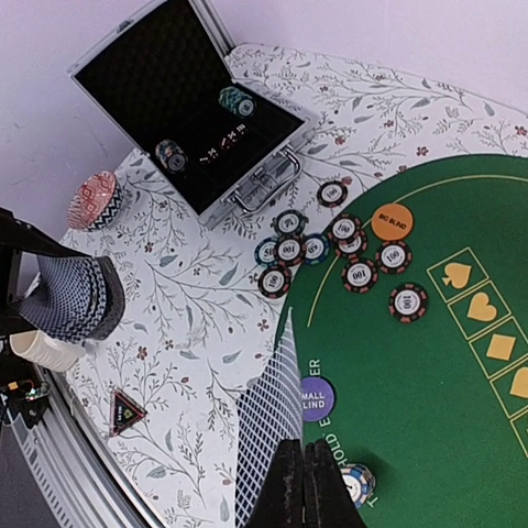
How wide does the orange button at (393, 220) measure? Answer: 0.049 m.
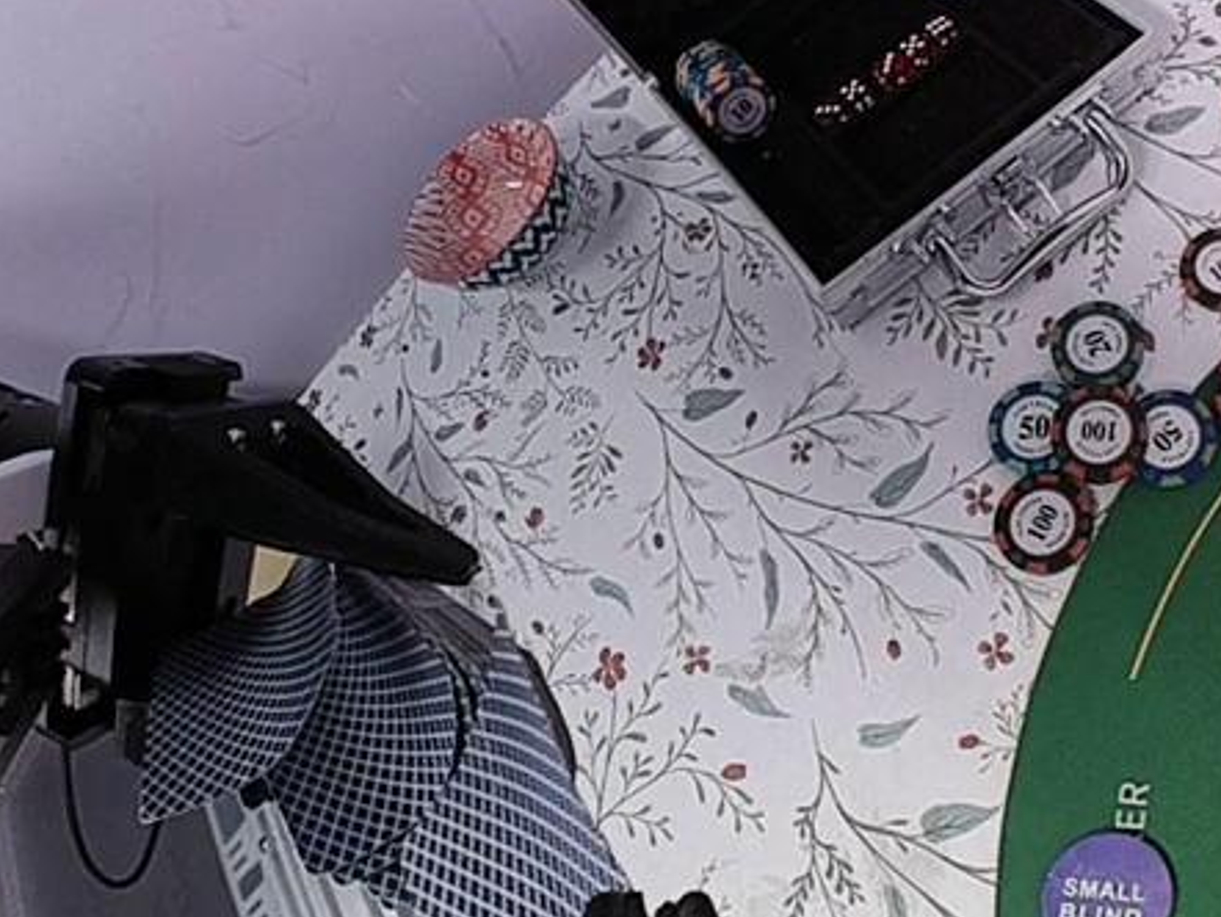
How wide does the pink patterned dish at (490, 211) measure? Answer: 0.111 m.
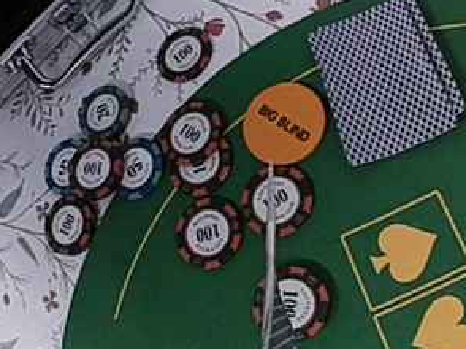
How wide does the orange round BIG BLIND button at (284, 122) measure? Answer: 0.048 m.
